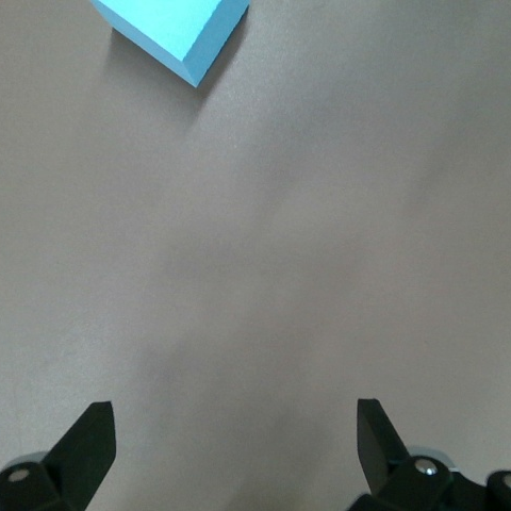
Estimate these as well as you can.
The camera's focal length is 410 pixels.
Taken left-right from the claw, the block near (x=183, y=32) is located 1.1 in to the left.
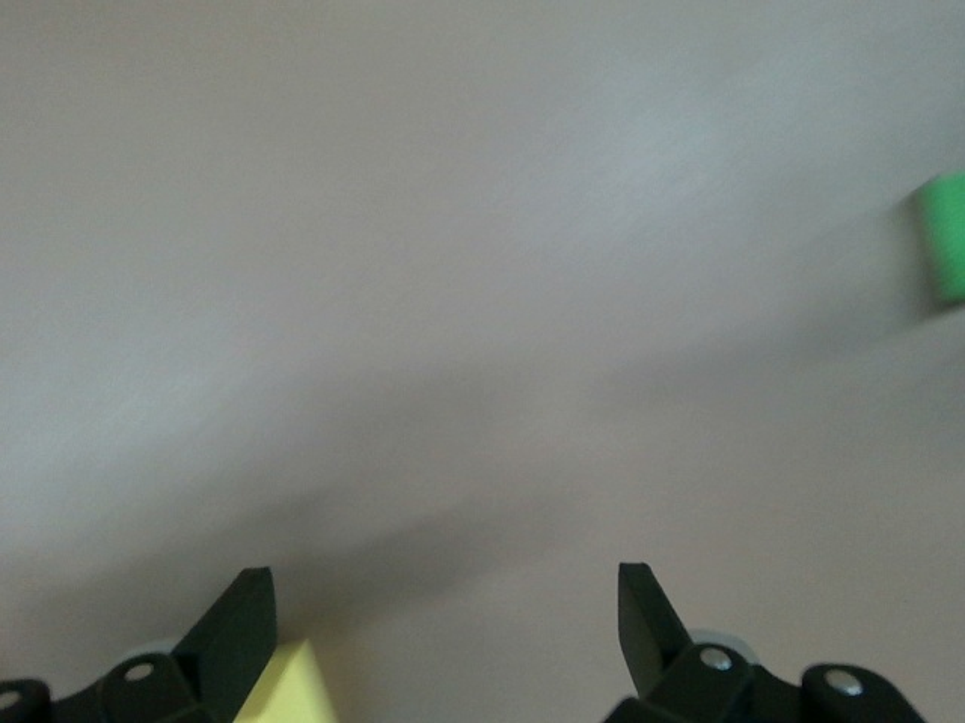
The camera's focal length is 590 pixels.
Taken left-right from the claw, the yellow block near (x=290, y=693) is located 3.7 in to the left.
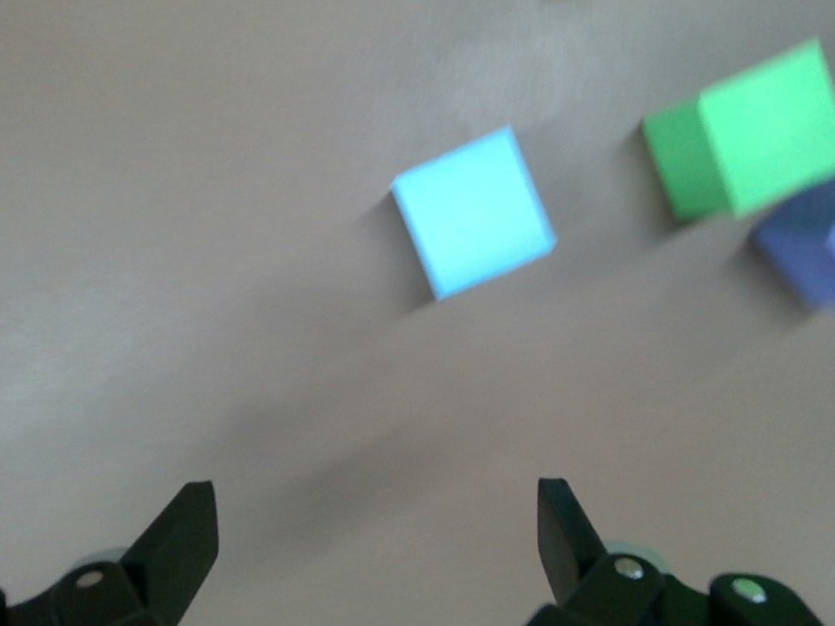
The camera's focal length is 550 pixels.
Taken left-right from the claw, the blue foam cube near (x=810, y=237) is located 8.6 in to the right.
